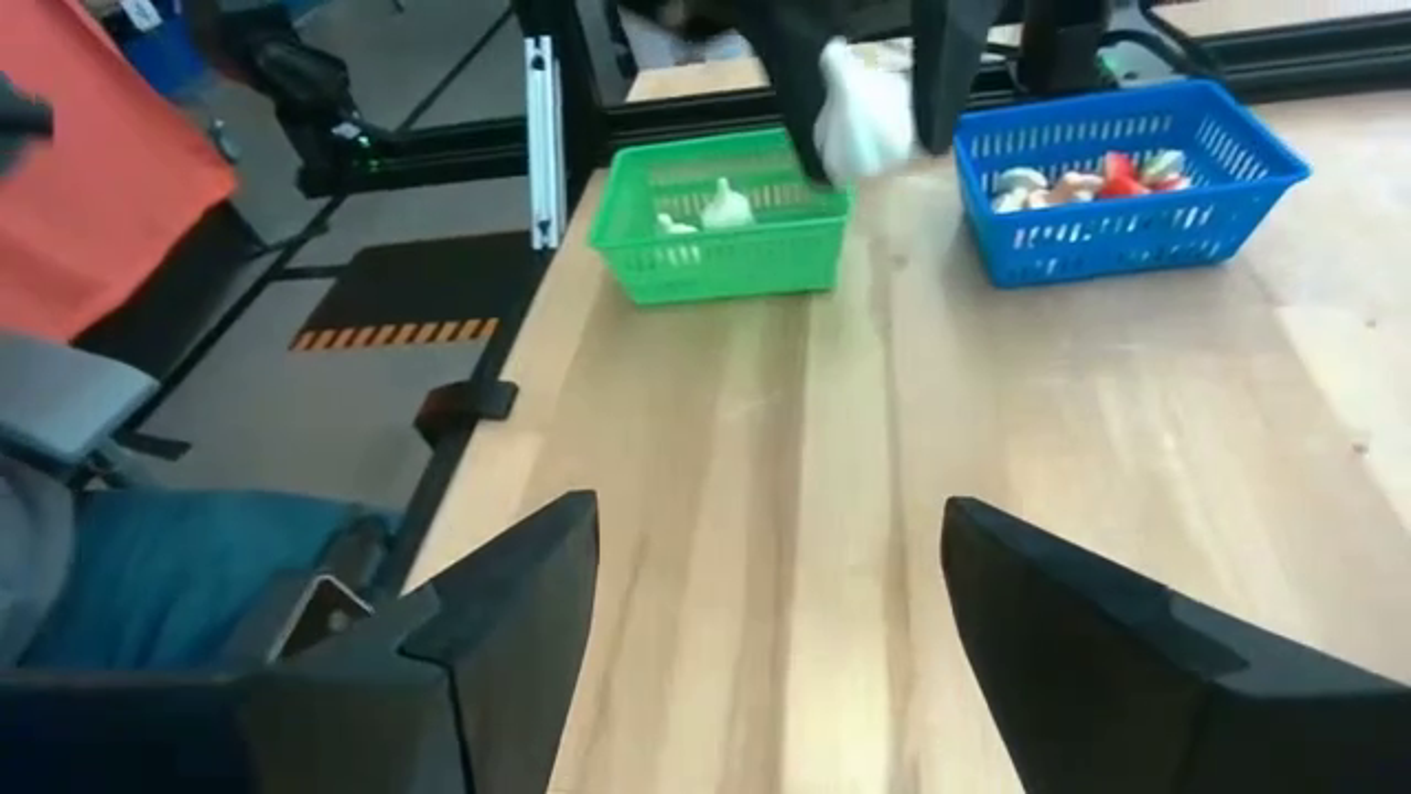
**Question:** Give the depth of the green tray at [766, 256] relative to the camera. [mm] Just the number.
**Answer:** 410

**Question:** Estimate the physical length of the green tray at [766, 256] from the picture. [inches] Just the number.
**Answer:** 7

